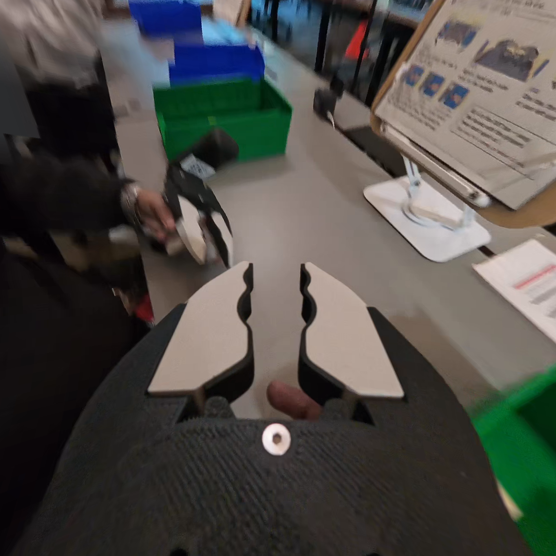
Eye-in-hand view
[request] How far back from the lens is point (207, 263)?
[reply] 40.7 cm.
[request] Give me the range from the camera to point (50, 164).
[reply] It's roughly 35.4 cm from the lens.
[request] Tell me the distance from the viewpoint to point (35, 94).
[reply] Looks like 77.2 cm.
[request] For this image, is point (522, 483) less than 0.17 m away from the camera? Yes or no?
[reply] no
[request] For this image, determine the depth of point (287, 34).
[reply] 362.2 cm.
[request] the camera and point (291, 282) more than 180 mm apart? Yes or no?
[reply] yes
